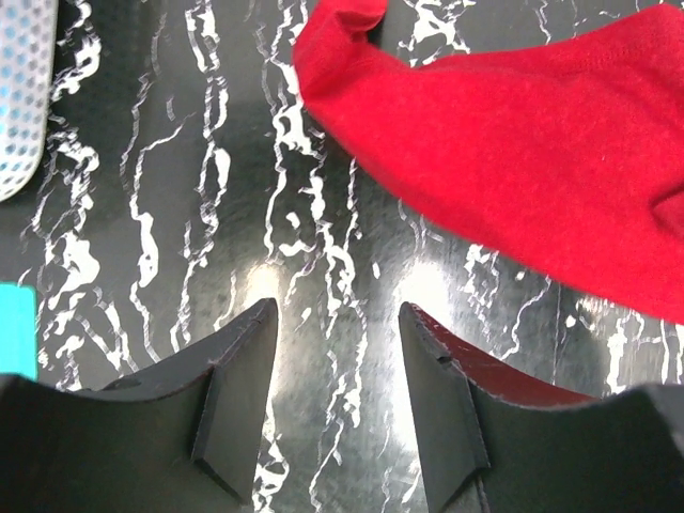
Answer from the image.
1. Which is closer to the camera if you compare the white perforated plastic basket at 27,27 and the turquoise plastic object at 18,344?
The white perforated plastic basket, by the look of it.
